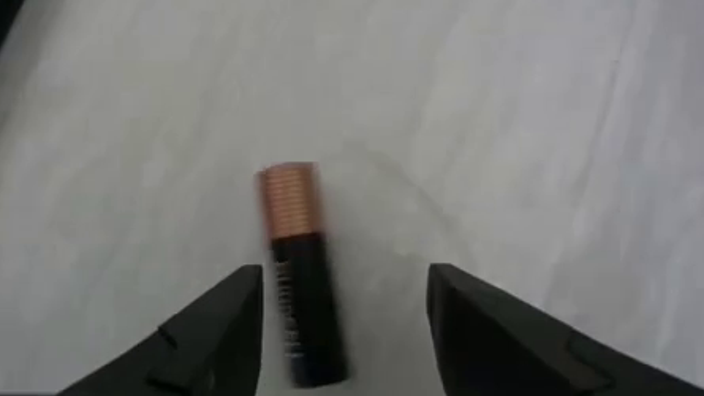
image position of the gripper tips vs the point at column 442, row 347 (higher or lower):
higher
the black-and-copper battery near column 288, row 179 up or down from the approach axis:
up
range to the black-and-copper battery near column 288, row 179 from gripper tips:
1.0in
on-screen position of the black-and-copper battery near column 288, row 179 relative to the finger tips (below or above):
above
